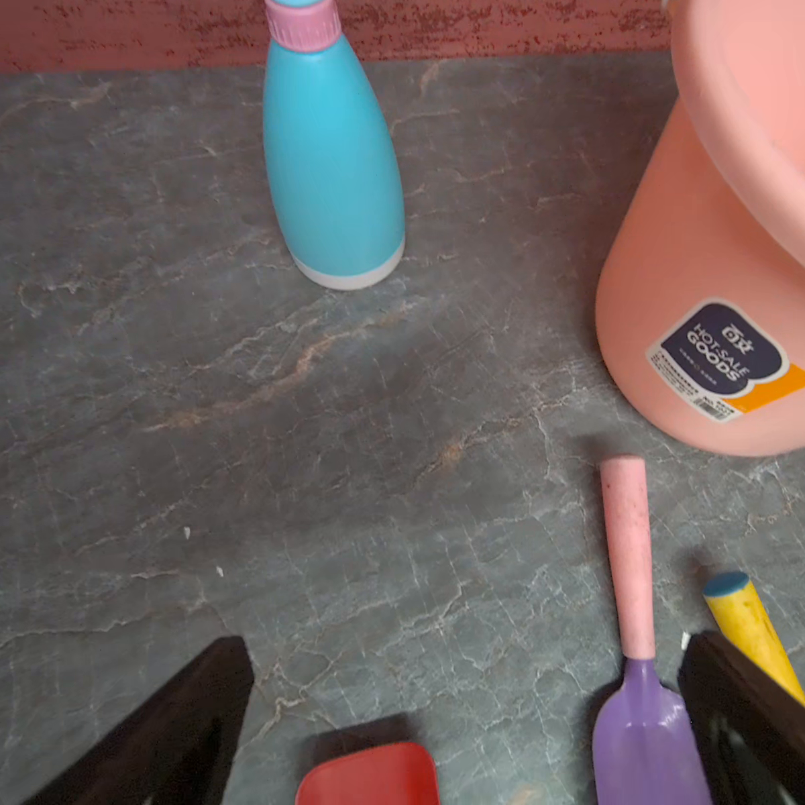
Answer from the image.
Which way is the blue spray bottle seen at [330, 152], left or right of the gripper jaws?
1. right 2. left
2.
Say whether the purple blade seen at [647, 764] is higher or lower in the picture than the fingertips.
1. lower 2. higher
1.
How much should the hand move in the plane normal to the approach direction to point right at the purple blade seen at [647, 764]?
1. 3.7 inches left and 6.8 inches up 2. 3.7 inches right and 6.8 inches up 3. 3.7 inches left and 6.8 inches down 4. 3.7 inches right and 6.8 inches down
4.
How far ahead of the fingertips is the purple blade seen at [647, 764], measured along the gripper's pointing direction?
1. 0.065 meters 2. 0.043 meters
1.
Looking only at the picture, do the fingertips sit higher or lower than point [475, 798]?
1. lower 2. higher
2.
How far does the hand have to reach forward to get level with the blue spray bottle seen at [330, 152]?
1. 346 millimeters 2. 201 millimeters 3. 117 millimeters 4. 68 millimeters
2.
